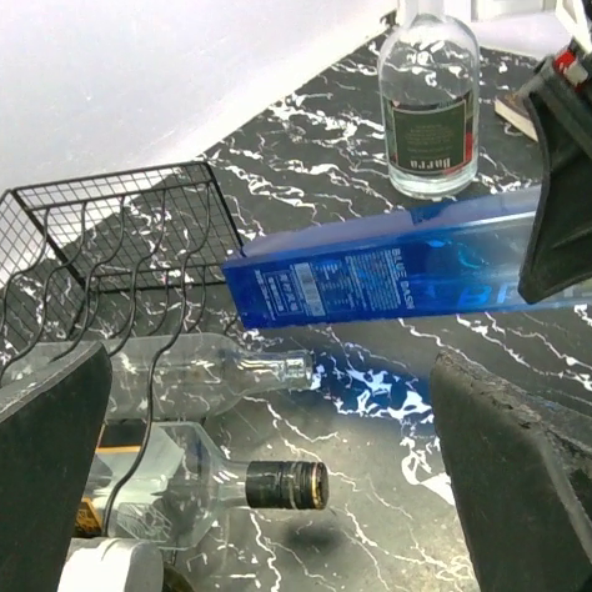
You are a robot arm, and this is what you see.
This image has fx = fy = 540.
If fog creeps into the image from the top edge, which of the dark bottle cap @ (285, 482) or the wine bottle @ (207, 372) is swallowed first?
The wine bottle

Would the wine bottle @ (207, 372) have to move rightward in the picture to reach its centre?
Yes

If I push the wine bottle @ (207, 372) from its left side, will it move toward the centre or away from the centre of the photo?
Toward the centre

